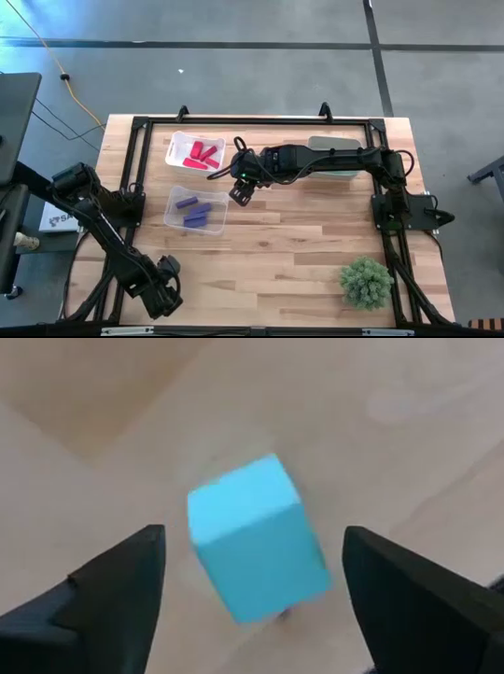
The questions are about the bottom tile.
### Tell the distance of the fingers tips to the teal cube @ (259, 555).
0.3 cm.

